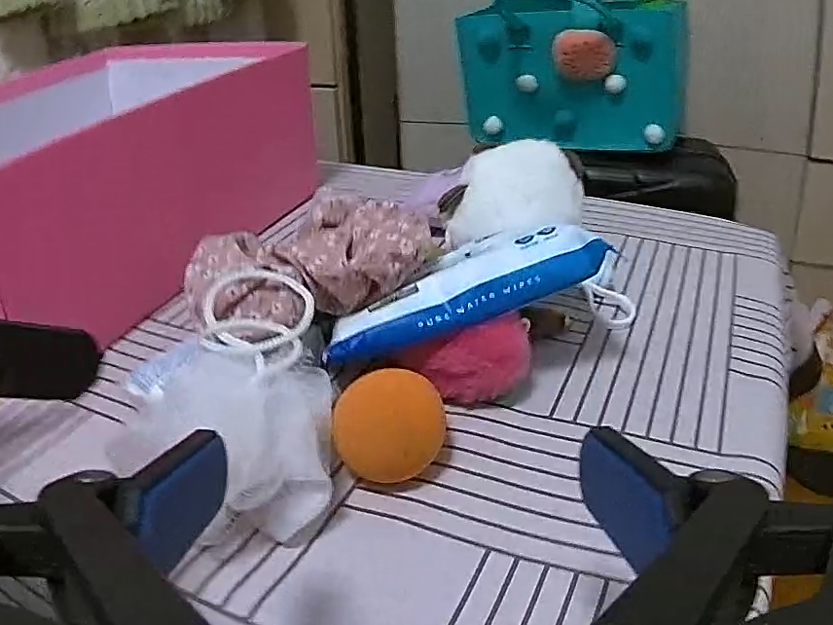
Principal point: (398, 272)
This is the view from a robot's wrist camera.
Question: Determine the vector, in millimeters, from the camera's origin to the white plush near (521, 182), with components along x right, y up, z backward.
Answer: [61, 49, -356]

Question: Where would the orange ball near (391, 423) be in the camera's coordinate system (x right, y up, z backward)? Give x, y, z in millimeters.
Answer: [-2, -48, -241]

